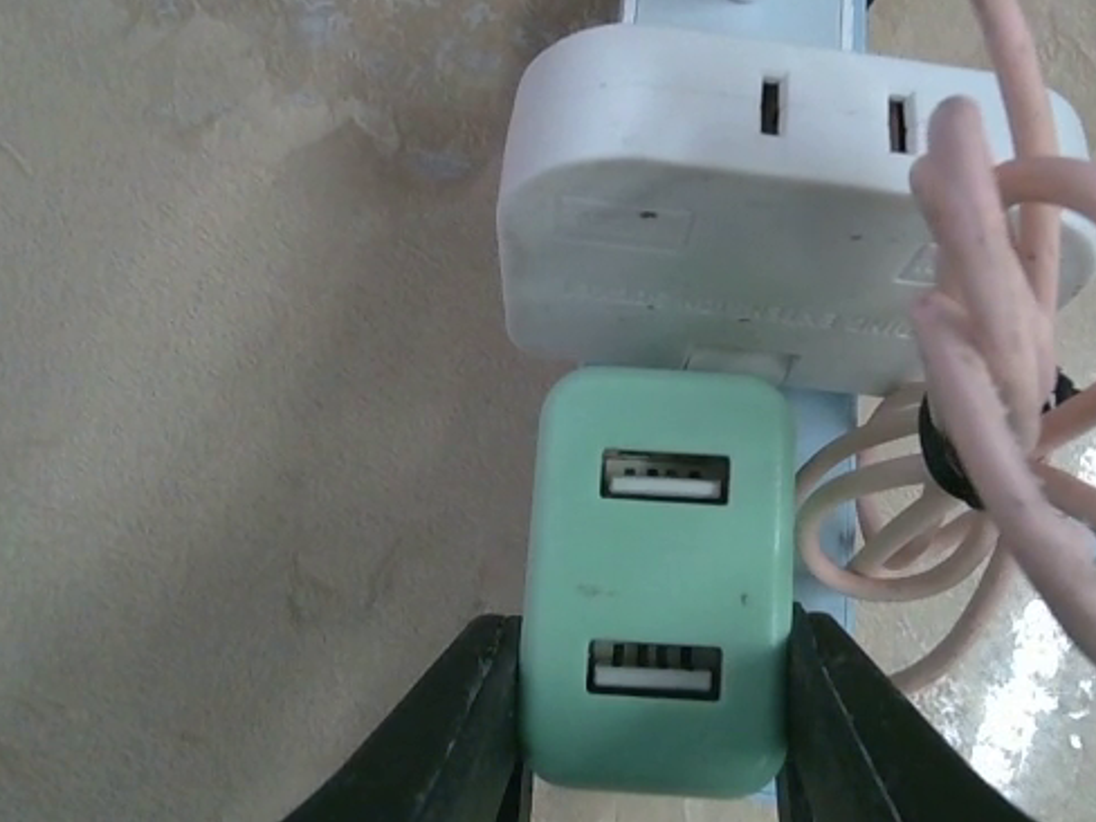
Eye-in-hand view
**Assess: is the mint-green USB charger plug at x=663, y=522 narrow enough for a finger spread of 0.06m?**
Yep

**With respect to the picture, does the white adapter at x=708, y=207 head down or up to reach the mint-green USB charger plug at x=663, y=522?**
Down

